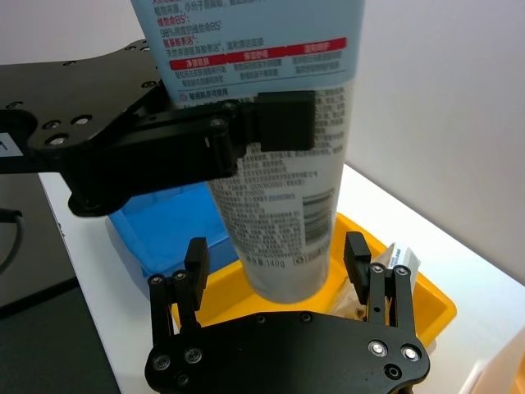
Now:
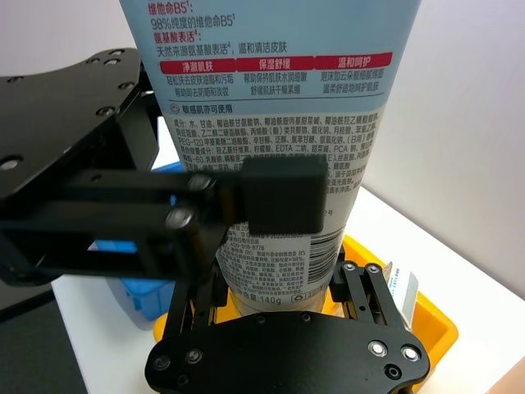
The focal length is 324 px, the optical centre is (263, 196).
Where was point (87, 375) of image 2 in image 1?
[106, 346]
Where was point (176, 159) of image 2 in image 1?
hidden
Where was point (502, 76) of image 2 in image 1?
[503, 67]
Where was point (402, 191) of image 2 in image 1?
[406, 182]
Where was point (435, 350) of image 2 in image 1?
[433, 327]
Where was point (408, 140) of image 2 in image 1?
[412, 132]
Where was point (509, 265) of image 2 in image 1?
[510, 253]
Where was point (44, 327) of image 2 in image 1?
[60, 316]
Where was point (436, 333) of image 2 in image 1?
[435, 312]
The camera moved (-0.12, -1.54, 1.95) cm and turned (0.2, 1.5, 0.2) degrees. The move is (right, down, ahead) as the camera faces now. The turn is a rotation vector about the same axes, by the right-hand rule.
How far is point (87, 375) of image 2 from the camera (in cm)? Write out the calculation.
Match in image 1: (106, 346)
Lens distortion: small
Without the rotation = (106, 346) rotated by (-0.2, -1.5, -0.2) degrees = (96, 350)
Shift in y = 350 − 375 = -25 px
Pixels from centre = 350 − 196 = 154 px
Depth = (focal length × move down − pixels from centre × move ahead) / shift = (324 × (-1.54) − 154 × 1.95) / (-25) = (-498.96 − 300.3) / (-25) = -799.26 / (-25) = 32.0 cm
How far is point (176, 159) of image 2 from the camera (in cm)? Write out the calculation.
Match in image 1: hidden, so can't triangulate
Depth ≈ 59.3 cm
